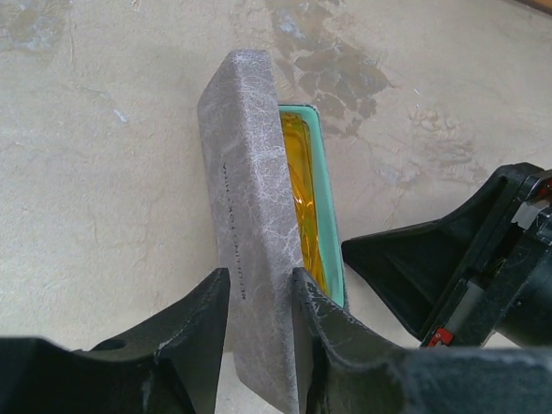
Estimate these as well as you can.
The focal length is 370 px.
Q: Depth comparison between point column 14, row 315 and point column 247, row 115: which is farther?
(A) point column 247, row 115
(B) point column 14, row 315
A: B
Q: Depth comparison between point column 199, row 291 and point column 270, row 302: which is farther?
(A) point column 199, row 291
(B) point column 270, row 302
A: B
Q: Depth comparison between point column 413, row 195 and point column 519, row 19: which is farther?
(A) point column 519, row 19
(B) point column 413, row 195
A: A
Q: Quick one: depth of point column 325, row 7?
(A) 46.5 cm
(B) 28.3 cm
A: B
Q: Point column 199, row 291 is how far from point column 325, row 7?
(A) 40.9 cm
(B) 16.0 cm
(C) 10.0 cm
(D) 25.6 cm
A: D
